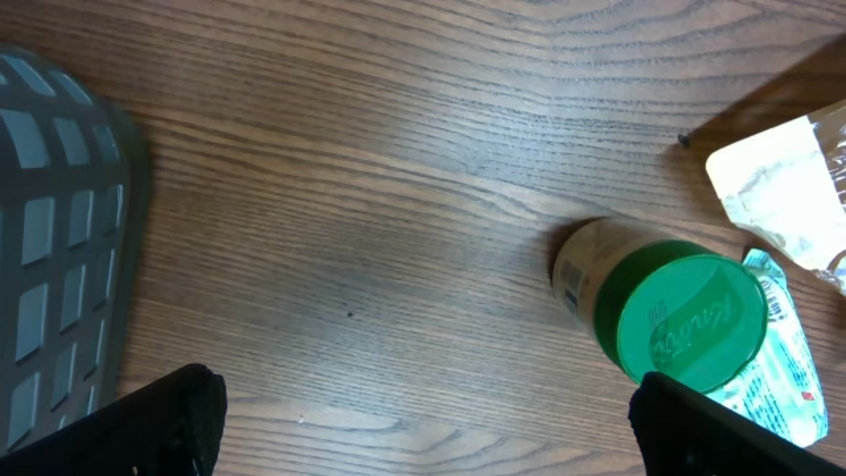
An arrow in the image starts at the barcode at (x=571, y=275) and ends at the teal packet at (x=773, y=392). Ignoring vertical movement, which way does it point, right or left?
right
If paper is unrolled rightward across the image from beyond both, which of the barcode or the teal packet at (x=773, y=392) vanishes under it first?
the barcode
